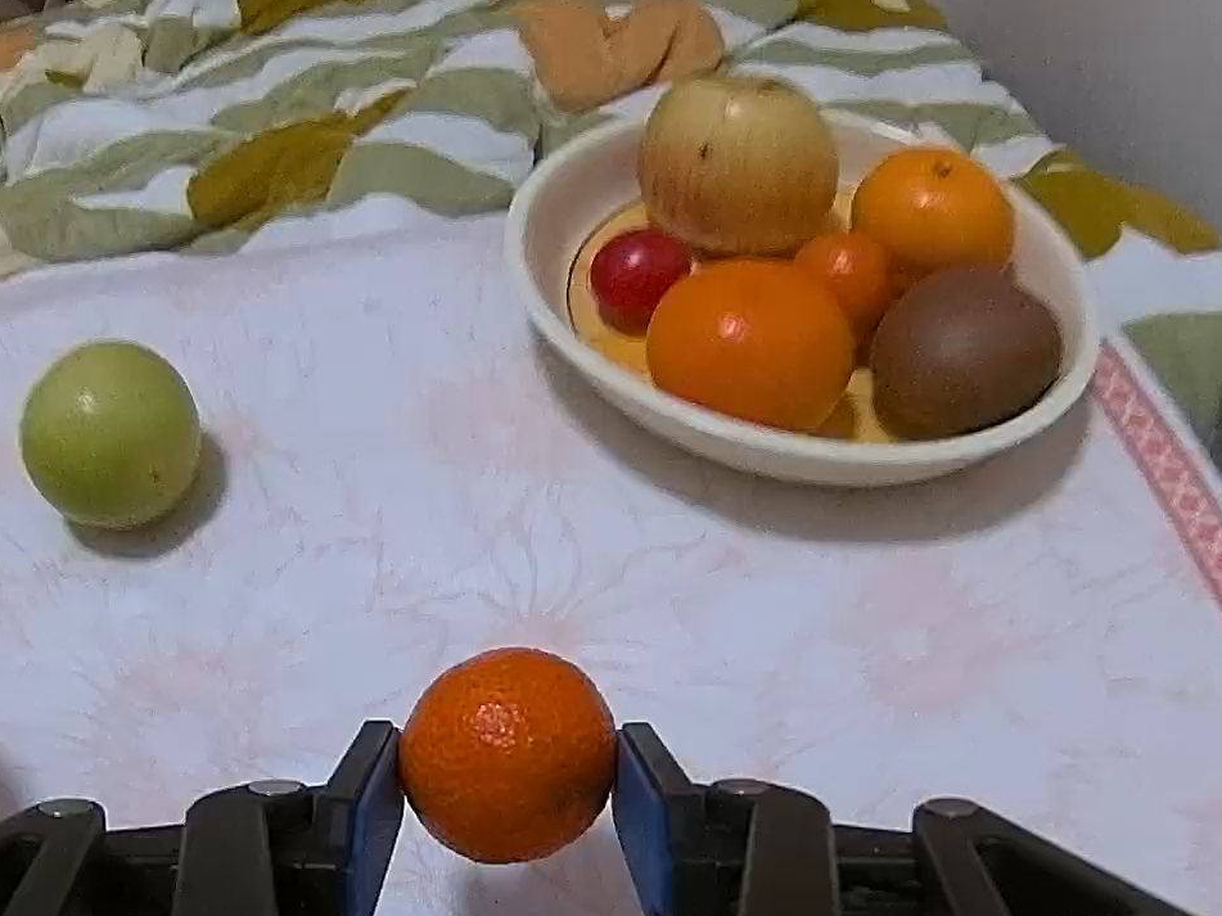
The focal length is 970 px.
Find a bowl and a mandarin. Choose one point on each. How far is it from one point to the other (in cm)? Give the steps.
Bowl: pixel (797, 442), depth ≈ 23.4 cm
Mandarin: pixel (508, 753), depth ≈ 12.6 cm
Offset in the image plane ≈ 8.9 cm
Depth offset = 23.4 - 12.6 = 10.8 cm
Straight-line distance = √(offset in the image plane² + depth offset²) = √(8.9² + 10.8²) = 14.0 cm
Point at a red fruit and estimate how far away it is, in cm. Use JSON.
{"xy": [636, 275], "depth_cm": 29.6}
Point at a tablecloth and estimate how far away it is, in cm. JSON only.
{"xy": [745, 603], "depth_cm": 24.7}
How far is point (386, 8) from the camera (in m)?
0.975
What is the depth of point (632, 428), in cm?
28.9
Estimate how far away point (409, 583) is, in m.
0.258
